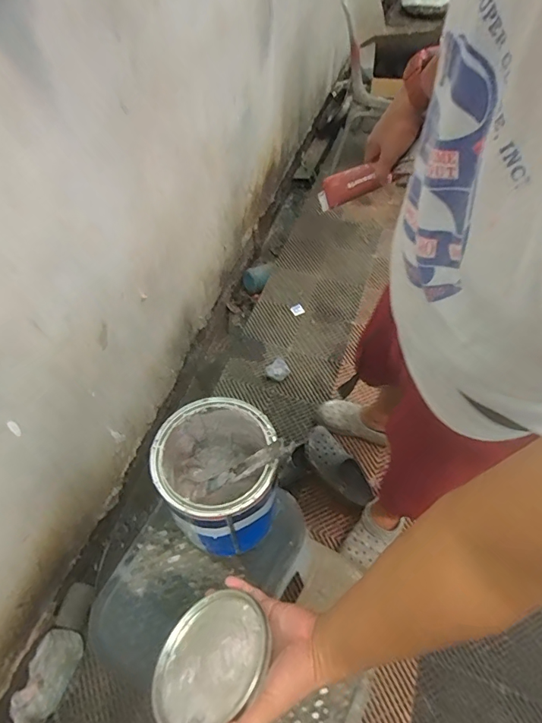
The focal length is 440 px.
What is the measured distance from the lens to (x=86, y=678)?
1088 mm

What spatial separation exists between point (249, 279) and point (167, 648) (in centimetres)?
161.8

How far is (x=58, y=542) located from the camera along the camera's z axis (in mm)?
1160

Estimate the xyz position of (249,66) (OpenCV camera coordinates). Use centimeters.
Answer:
(-7.5, -102.7, 152.5)

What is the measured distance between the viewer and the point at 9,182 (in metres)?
0.756

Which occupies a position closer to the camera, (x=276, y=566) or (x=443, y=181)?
(x=443, y=181)

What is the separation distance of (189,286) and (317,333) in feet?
1.706

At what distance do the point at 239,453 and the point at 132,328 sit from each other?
0.639 meters

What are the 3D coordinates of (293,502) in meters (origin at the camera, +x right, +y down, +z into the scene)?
(0.037, 0.234, 0.729)

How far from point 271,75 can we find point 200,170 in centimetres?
65.0

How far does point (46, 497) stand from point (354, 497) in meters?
0.837

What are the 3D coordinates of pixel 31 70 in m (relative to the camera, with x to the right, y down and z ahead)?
(-0.398, -0.484, 0.728)

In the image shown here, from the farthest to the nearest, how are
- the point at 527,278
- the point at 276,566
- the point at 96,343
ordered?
the point at 96,343 > the point at 276,566 > the point at 527,278

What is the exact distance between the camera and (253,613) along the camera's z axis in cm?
51.9

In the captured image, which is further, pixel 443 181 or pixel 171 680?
pixel 171 680

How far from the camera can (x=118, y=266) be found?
112.2 cm

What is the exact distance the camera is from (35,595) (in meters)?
1.135

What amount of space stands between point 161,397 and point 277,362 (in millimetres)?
432

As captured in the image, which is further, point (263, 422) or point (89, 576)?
point (89, 576)

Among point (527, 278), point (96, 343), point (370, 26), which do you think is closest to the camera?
point (527, 278)

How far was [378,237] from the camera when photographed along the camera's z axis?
6.506ft

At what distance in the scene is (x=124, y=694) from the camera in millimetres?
1068

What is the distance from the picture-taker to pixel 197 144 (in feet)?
4.504
